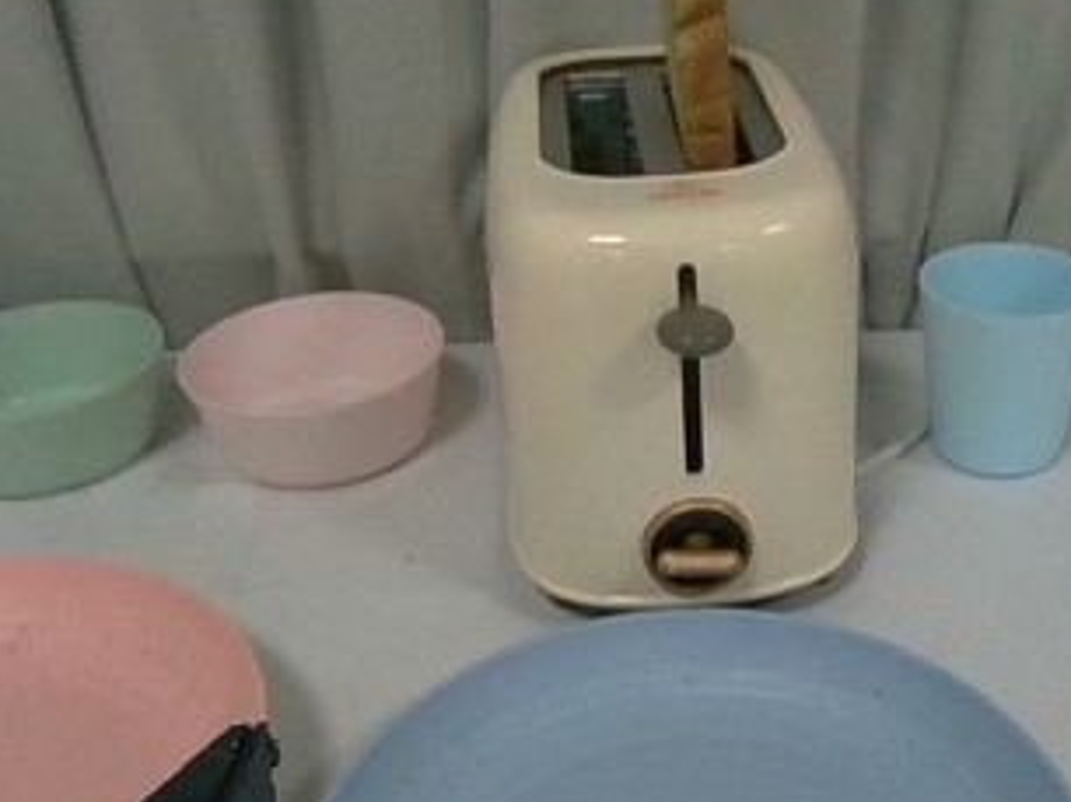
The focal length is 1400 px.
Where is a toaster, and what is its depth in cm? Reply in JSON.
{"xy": [677, 306], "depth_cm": 45.4}
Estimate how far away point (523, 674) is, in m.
0.47
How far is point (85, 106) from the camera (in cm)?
64.9
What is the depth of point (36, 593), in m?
0.52
